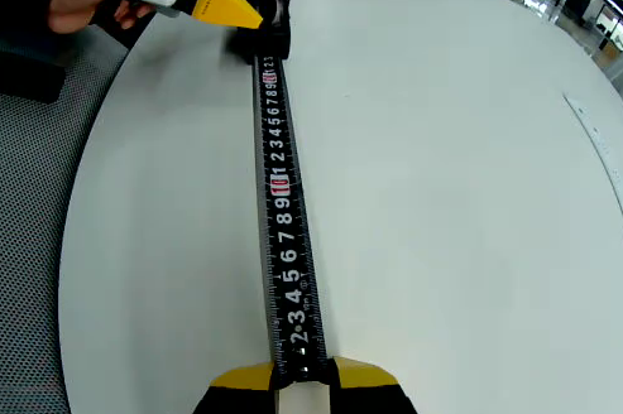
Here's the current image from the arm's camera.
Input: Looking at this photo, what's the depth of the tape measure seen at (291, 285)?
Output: The tape measure seen at (291, 285) sits about 12.3 cm away.
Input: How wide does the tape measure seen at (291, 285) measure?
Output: Probably around 2.3 cm.
